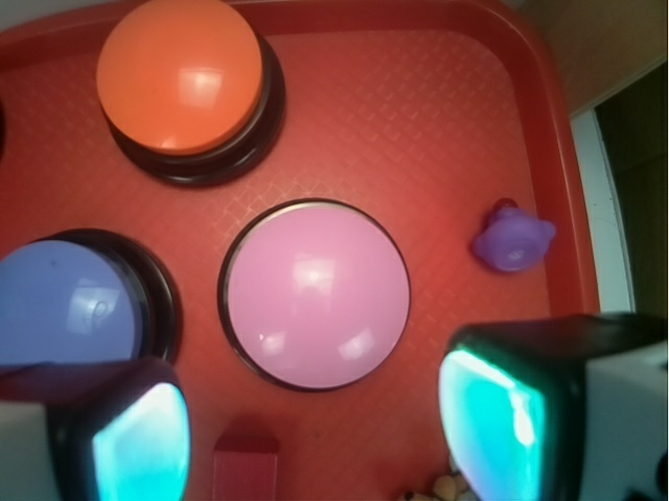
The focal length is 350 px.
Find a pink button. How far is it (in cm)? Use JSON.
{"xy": [315, 286], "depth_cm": 13.5}
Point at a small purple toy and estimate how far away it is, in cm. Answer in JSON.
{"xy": [514, 242], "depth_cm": 15.3}
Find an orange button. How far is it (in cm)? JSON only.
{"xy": [180, 65], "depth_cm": 13.7}
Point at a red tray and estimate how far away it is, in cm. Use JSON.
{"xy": [425, 114], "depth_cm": 18.1}
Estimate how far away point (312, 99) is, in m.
0.177
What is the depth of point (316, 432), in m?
0.160
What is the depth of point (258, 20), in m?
0.175
